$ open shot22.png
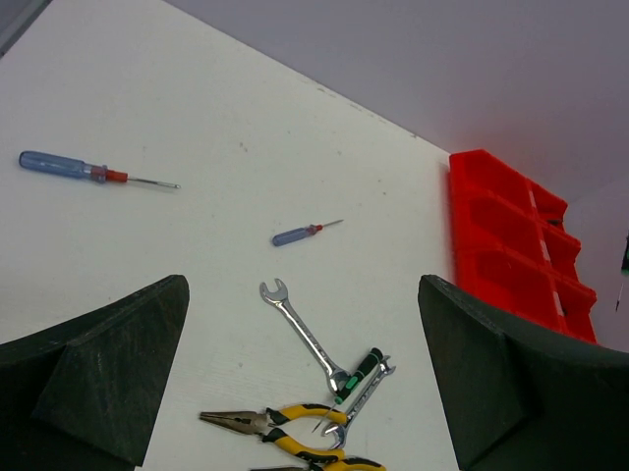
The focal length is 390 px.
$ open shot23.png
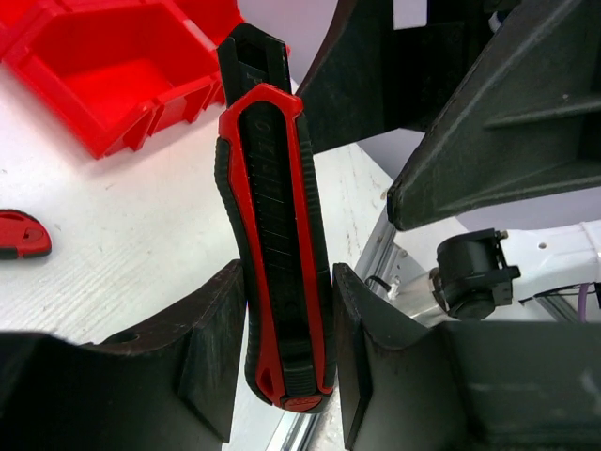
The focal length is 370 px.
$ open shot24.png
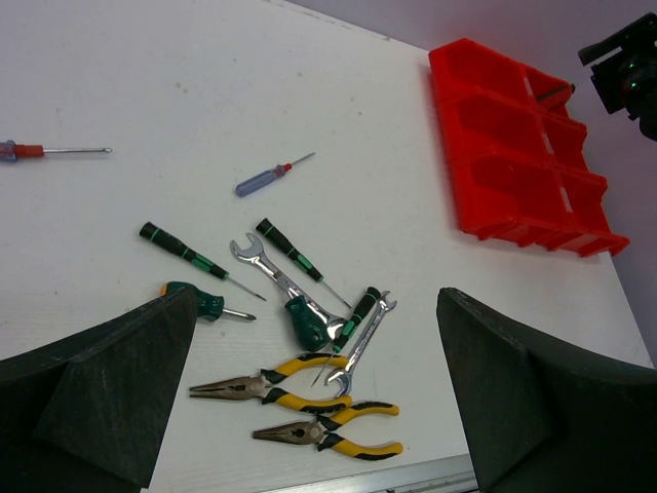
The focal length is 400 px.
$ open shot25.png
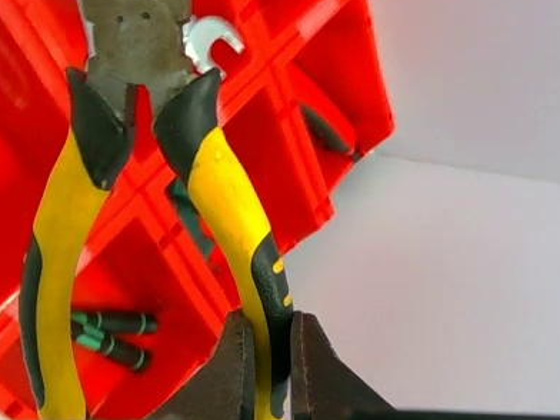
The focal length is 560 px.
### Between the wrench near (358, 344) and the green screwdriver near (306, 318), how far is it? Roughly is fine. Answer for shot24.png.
About 8cm, straight-line.

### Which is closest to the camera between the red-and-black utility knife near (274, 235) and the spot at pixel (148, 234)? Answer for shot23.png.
Pretty sure it's the red-and-black utility knife near (274, 235).

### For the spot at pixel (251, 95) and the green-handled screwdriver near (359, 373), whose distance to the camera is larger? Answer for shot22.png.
The spot at pixel (251, 95) is further away.

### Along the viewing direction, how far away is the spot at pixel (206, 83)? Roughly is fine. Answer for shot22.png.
Roughly 59cm.

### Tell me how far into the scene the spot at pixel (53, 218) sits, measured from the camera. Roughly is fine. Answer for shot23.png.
It's roughly 31cm from the lens.

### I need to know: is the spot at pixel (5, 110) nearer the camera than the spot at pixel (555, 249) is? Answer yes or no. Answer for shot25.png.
Yes.

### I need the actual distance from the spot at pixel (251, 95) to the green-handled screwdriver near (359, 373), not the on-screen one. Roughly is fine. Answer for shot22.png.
It comes to 46cm.

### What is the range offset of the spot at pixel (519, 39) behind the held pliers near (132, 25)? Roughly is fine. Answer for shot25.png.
By about 33cm.

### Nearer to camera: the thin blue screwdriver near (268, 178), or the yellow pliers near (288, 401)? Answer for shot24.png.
The yellow pliers is nearer.

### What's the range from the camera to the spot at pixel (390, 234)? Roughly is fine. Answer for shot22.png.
The depth is 64cm.

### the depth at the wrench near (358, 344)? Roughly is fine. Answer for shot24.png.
Approximately 46cm.

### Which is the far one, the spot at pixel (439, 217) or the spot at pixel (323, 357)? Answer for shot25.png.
It's the spot at pixel (439, 217).

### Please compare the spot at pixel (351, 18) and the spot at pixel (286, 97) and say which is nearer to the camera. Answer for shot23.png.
I'd say the spot at pixel (286, 97).

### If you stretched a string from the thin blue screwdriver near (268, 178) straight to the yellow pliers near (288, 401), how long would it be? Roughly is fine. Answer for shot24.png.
Approximately 26cm.

